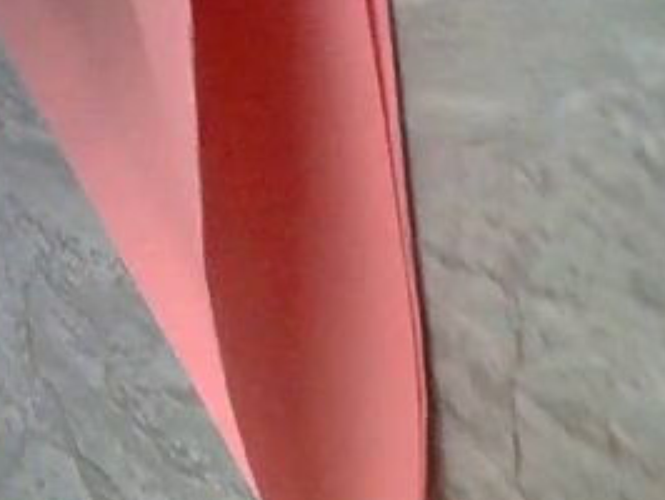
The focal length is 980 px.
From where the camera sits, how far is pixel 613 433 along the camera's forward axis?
7.7 centimetres

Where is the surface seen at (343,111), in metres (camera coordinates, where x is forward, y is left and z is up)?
(0.092, -0.001, 0.013)

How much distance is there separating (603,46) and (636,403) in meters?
0.028

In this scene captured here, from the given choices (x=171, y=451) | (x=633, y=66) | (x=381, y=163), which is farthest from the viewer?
(x=171, y=451)

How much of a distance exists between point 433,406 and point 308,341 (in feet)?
0.049

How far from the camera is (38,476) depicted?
7.51 inches

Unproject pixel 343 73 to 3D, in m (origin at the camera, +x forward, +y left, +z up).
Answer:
(0.092, -0.001, 0.016)

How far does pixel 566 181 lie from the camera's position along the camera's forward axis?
76 mm

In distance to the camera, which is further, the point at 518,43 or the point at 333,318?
the point at 333,318

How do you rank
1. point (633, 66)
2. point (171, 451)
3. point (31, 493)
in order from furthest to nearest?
point (31, 493) → point (171, 451) → point (633, 66)

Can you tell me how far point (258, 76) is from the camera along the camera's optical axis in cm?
10.0

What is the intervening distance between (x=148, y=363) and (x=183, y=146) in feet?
0.122

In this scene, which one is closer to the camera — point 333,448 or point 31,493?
point 333,448

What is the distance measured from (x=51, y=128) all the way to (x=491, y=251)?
87mm

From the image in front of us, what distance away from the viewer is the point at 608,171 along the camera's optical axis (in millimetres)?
72

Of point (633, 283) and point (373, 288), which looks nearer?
point (633, 283)

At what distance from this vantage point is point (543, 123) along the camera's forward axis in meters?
0.077

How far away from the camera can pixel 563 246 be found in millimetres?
77

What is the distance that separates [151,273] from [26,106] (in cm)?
3.9

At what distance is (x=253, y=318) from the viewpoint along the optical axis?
10.5cm

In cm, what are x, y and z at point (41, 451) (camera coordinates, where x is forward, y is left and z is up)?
(18.6, 5.3, -3.7)

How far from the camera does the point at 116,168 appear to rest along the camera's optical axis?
0.136 meters

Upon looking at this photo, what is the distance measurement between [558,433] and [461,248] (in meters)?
0.019
